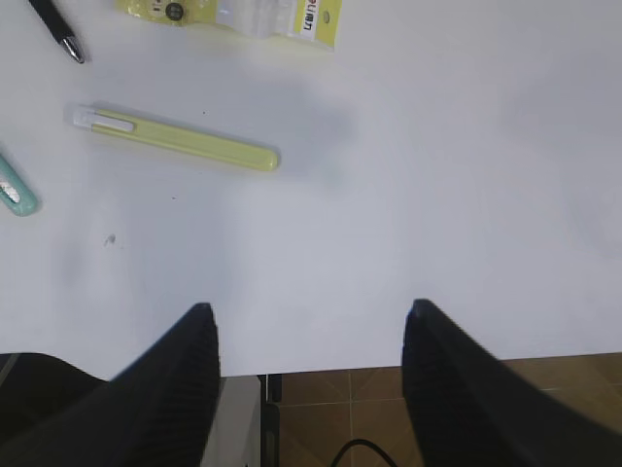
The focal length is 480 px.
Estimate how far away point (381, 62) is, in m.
0.318
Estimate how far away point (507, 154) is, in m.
0.327
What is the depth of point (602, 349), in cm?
34.0
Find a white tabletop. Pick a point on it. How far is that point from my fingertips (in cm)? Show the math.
Where the fingertips would meet: at (308, 315), depth ≈ 12.1 cm
White tabletop: at (466, 175), depth ≈ 32.6 cm
Forward = object depth - fingertip depth = 32.6 - 12.1 = 20.5 cm
Right of the fingertips ≈ 10.6 cm
Down from the fingertips ≈ -5.2 cm
Distance = sqrt(forward^2 + right^2 + down^2) = sqrt(20.5^2 + 10.6^2 + (-5.2)^2) = 23.7 cm
